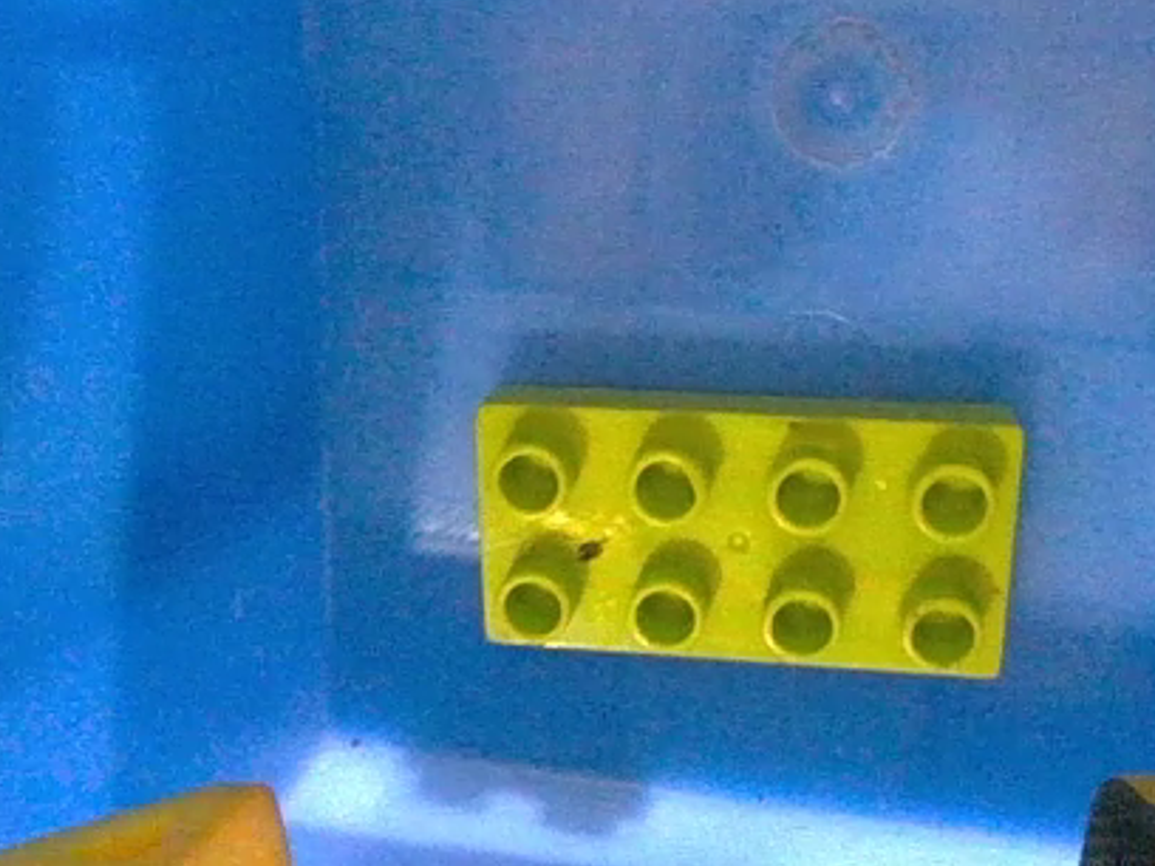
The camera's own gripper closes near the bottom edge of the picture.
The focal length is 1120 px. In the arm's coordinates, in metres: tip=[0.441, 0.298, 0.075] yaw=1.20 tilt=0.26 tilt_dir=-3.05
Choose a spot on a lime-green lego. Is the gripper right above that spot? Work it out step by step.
Lime-green lego: pixel (825, 533)
Going straight down, the gripper lands at: (727, 630)
Offset right in the picture ≈ 0.012 m
Offset up in the picture ≈ 0.013 m
Picture right, in the arm's axes = (cos(yaw), sin(yaw)) = (cos(1.20), sin(1.20)) = (0.362, 0.932)
Picture up, in the arm's axes = (-sin(yaw), cos(yaw)) = (-0.932, 0.362)
Move = offset right · picture right + offset up · picture up = 0.012 · (0.362, 0.932) + 0.013 · (-0.932, 0.362) = (-0.008, 0.016) m
Target = tip + move = (0.441, 0.298) + (-0.008, 0.016) = (0.433, 0.314) m
Length of the move = √((-0.008)² + 0.016²) = 0.018 m
Lined up (within 0.02 m)? 0.018 < 0.02, so yes
